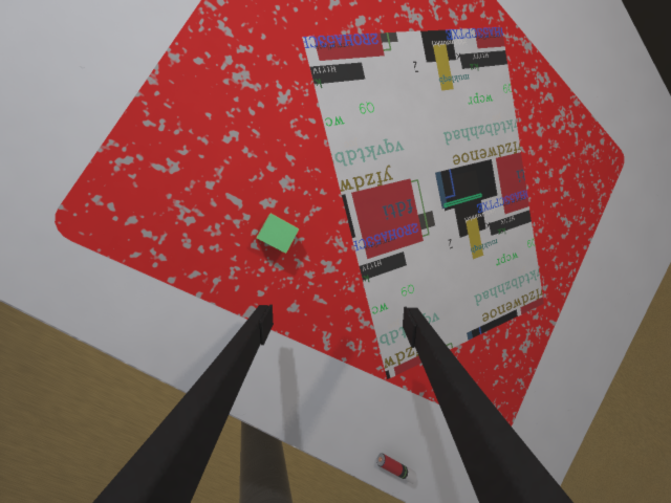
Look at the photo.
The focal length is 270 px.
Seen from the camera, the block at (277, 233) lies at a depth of 19.4 centimeters.
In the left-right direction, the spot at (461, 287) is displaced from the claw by 12.4 centimeters to the right.
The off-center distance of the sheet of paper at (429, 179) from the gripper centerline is 8.5 centimeters to the right.
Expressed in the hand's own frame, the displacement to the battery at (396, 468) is 5.4 centimeters to the right, 16.8 centimeters down and 2.6 centimeters forward.
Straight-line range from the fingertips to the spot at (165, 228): 13.3 centimeters.
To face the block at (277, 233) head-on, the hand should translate 4.4 centimeters to the left and 5.0 centimeters up.
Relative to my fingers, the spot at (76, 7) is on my left.
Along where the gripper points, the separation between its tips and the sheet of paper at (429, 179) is 10.0 centimeters.
